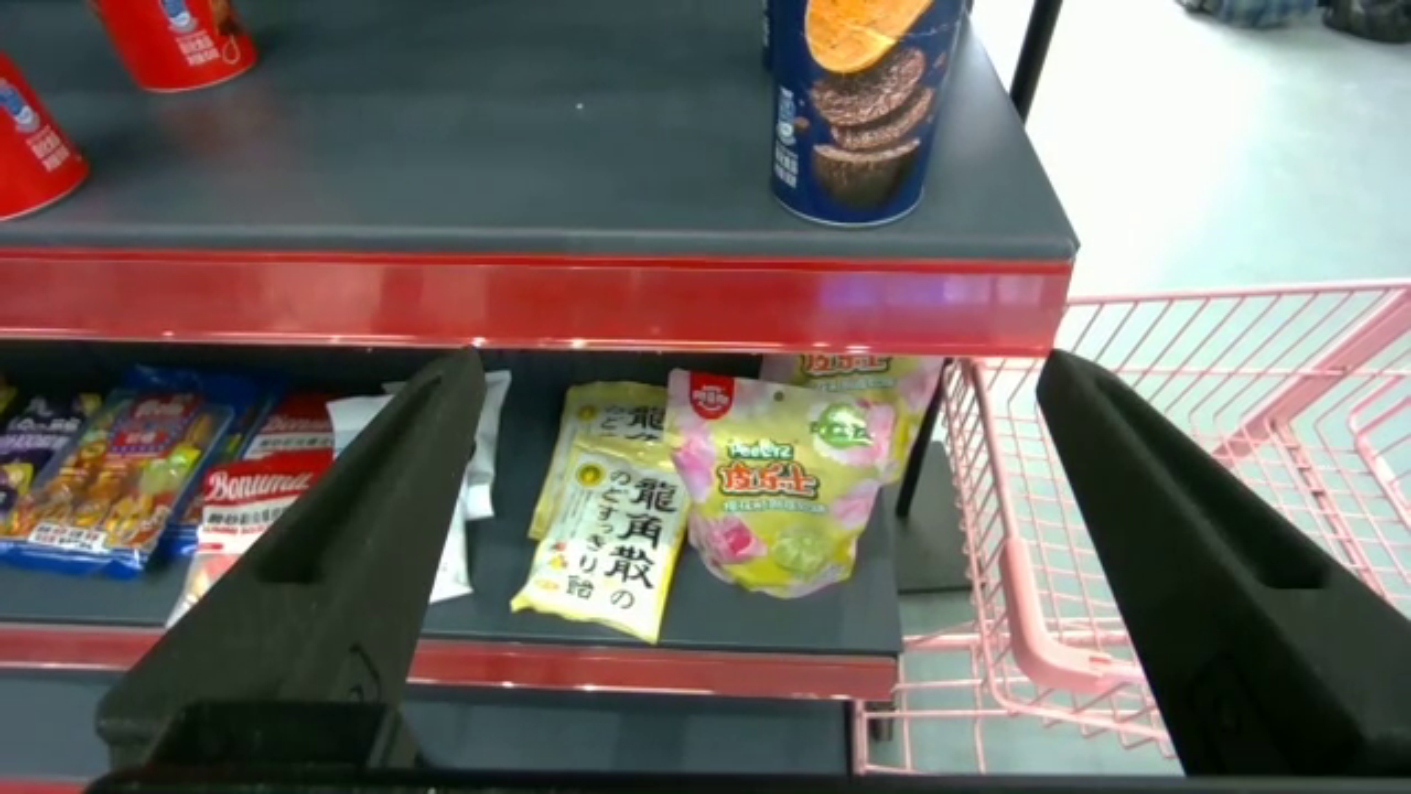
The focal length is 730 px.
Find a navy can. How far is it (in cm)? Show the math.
Pixel: (860, 56)
Edge pixels: (774, 113), (935, 113)
Size in pixels = 935 - 774 = 161 px
True size ≈ 5.9 cm
Distance from the camera = focal length · true size / size in pixels = 730 · 5.9 / 161 = 26.8 cm
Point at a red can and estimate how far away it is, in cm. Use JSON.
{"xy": [184, 43], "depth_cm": 39.5}
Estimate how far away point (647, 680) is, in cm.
61.5
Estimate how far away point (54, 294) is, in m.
0.32
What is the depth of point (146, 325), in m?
0.32
